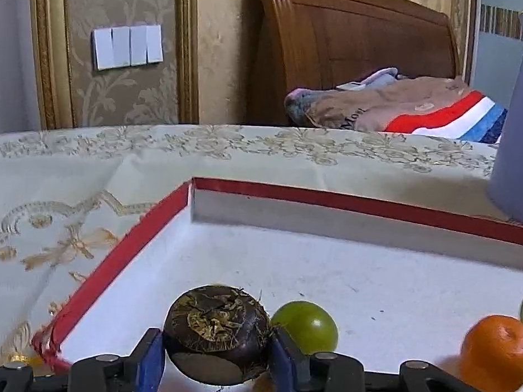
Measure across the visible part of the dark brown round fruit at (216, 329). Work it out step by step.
Actual span ≈ 3.8 cm
Endpoints: (211, 385), (221, 285)
Span in the image = √((221 - 211)² + (385 - 285)²) = 100 px
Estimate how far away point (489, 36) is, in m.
2.622
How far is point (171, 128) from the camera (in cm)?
55.7
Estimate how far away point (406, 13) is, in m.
1.581
